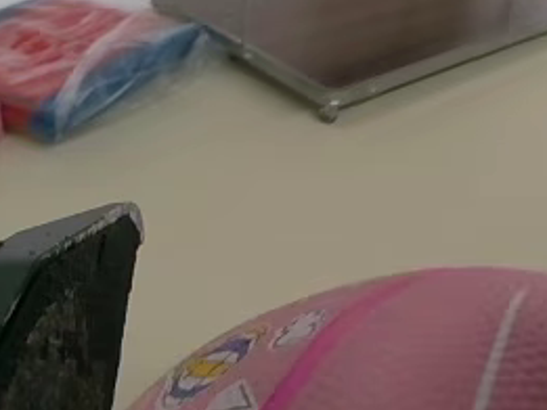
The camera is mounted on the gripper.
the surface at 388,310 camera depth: 120mm
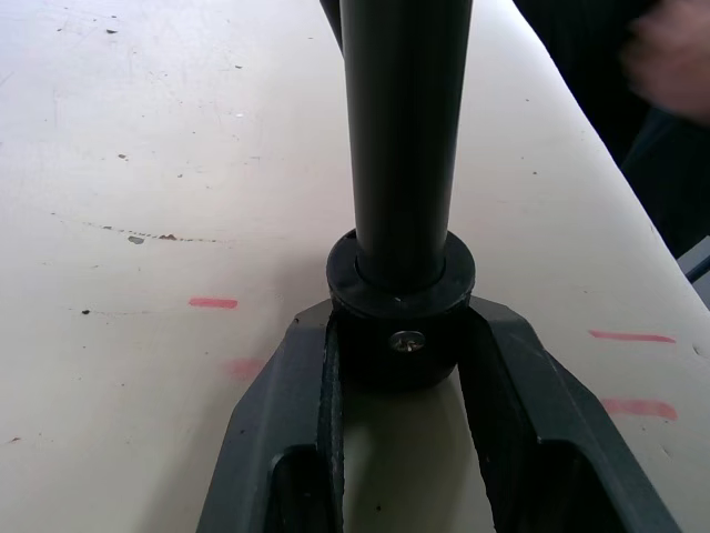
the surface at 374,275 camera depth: 79mm
